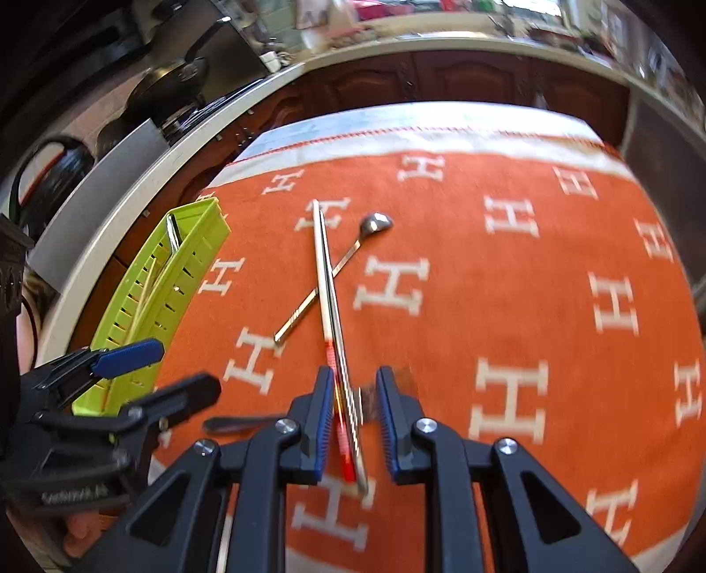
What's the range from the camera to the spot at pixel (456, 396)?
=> roughly 0.137 metres
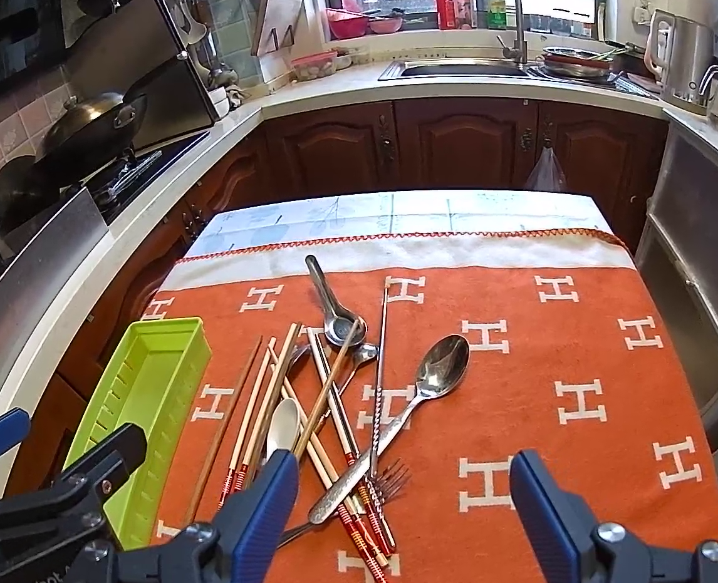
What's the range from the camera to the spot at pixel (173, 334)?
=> roughly 0.405 metres
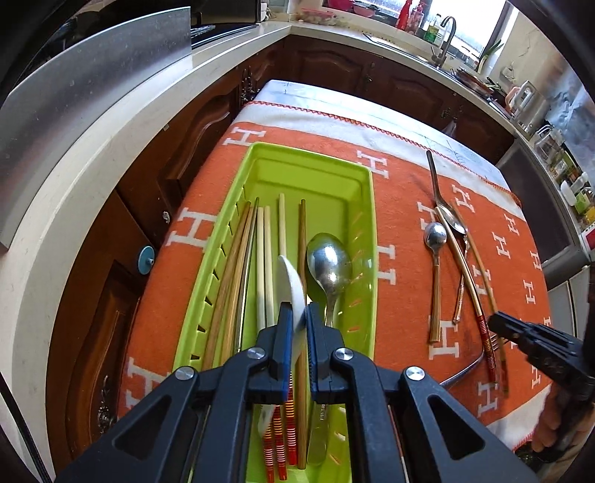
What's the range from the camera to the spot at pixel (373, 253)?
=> roughly 0.160 metres
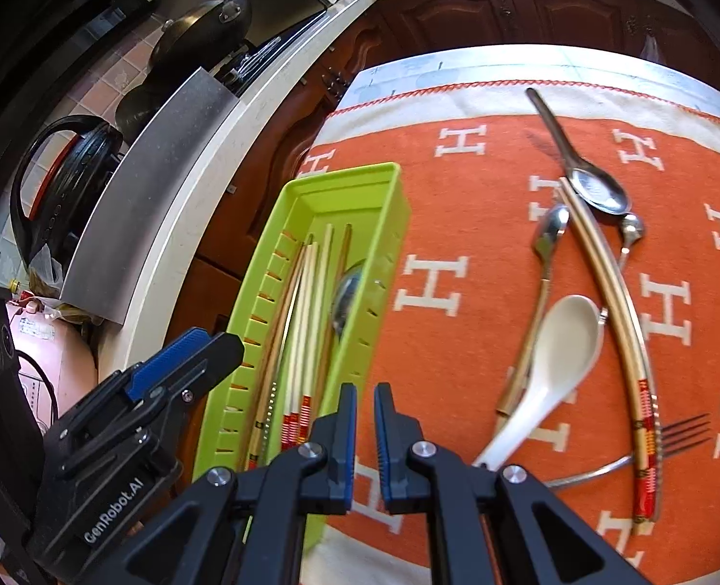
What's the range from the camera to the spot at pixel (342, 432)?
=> roughly 0.086 metres
